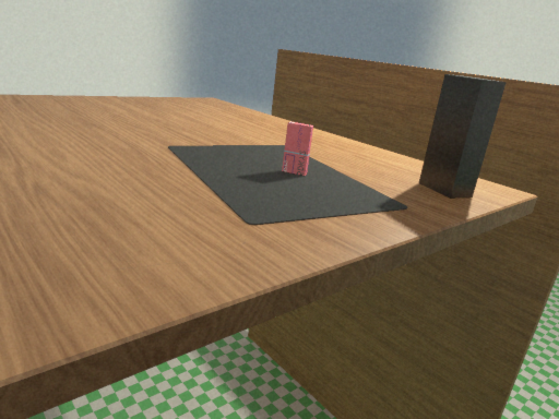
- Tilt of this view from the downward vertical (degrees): 69
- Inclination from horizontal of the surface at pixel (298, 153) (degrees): 90
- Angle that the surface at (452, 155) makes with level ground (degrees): 90
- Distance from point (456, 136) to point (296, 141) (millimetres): 201
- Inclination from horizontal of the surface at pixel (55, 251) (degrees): 0
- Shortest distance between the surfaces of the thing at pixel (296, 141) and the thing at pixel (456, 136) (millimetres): 162
